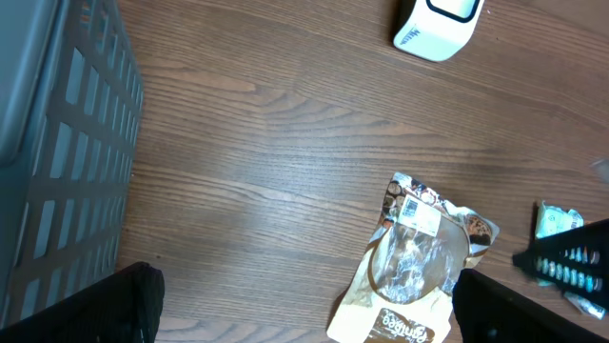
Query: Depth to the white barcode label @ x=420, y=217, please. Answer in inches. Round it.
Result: 17 in.
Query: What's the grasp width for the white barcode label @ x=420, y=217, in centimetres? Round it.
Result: 4 cm.
